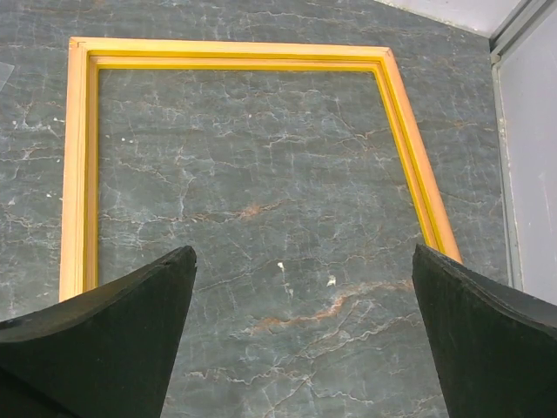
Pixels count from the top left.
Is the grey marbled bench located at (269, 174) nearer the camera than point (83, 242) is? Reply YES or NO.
NO.
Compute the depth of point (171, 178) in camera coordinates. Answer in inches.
13.7 in.
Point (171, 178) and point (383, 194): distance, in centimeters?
20.6 cm.
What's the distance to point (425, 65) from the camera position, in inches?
18.1 in.
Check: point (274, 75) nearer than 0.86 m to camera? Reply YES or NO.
YES.
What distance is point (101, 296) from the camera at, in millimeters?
97 mm.
